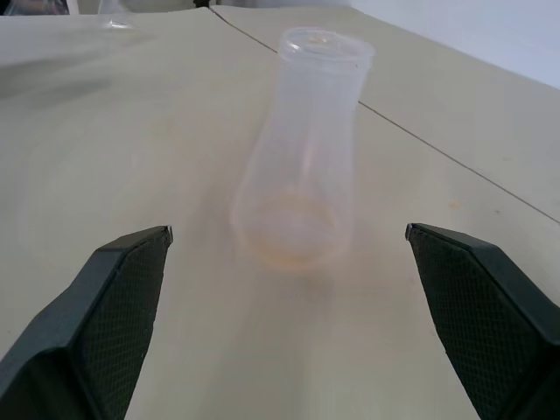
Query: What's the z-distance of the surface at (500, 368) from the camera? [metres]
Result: 0.063 m
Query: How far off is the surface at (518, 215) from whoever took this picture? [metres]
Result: 0.281 m
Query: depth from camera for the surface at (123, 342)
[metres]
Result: 0.068 m
